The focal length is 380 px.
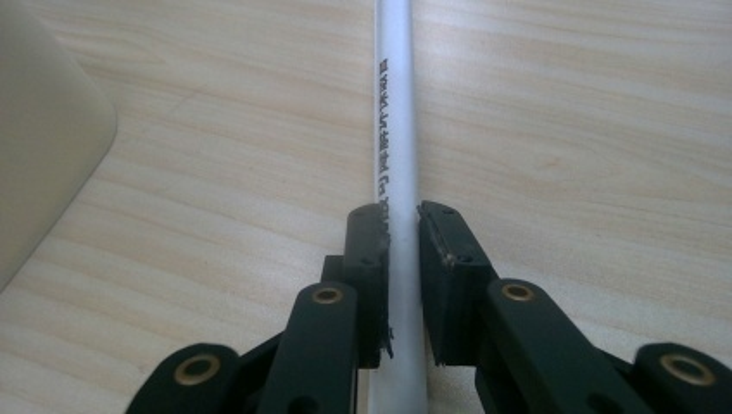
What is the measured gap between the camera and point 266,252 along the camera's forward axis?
0.120 metres

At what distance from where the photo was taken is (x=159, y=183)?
0.132m

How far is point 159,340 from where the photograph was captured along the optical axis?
10.9cm

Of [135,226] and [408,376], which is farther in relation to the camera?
[135,226]

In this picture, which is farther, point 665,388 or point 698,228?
point 698,228

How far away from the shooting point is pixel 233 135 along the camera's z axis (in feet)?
0.459

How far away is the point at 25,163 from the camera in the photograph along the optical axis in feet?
0.366

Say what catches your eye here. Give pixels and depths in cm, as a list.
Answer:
- white tube (397, 130): 10.7 cm

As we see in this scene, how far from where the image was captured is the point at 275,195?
0.421ft

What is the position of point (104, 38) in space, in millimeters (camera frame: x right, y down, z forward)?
(-116, -75, 166)

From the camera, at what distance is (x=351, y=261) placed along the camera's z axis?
75 mm

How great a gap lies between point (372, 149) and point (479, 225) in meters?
0.045

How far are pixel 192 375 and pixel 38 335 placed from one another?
0.092m

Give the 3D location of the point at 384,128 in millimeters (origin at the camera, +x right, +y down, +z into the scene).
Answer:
(5, -23, 109)

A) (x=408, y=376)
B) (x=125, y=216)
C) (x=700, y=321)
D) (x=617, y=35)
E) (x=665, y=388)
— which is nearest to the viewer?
(x=665, y=388)

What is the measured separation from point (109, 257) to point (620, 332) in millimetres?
157

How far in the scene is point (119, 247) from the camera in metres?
0.122

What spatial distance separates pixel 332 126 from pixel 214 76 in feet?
0.185
